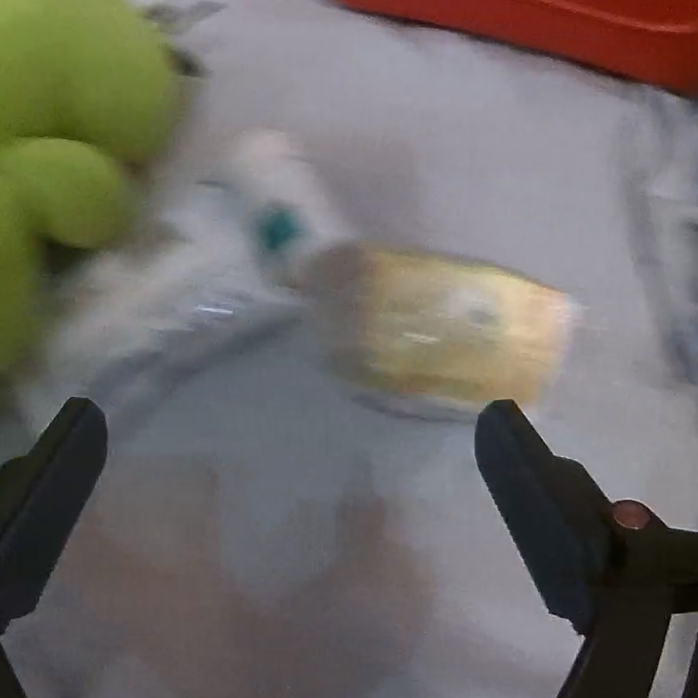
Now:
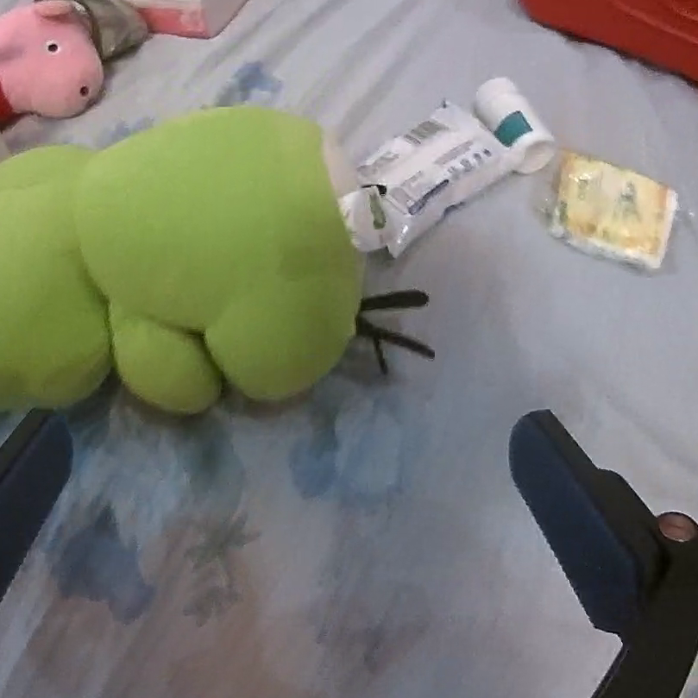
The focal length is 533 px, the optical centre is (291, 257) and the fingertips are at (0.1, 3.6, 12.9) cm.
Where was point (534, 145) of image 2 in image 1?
[322, 257]
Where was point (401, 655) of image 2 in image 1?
out of view
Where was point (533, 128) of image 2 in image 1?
[320, 226]
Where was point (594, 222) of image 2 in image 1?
[435, 368]
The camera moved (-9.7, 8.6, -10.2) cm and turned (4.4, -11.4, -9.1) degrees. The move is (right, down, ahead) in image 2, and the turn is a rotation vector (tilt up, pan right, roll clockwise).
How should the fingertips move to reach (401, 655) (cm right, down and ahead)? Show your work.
Match in image 1: out of view, so can't triangulate
Estimated depth ≈ 18.0 cm
Right of the camera ≈ 4.8 cm
Down from the camera ≈ 17.2 cm
From the fingertips = (right, down, depth) − fingertips = (4.8, 17.2, 18.0) − (0.1, 3.6, 12.9) = (4.7, 13.6, 5.1) cm
Between the fingers? no
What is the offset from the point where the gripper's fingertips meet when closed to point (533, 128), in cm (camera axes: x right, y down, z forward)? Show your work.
Match in image 1: (320, 226)
Lens distortion: too large to triangulate
Estimated depth ≈ 28.9 cm
Right of the camera ≈ 14.5 cm
Down from the camera ≈ -7.7 cm
From the fingertips = (right, down, depth) − fingertips = (14.5, -7.7, 28.9) − (0.1, 3.6, 12.9) = (14.4, -11.3, 16.0) cm
Between the fingers? no
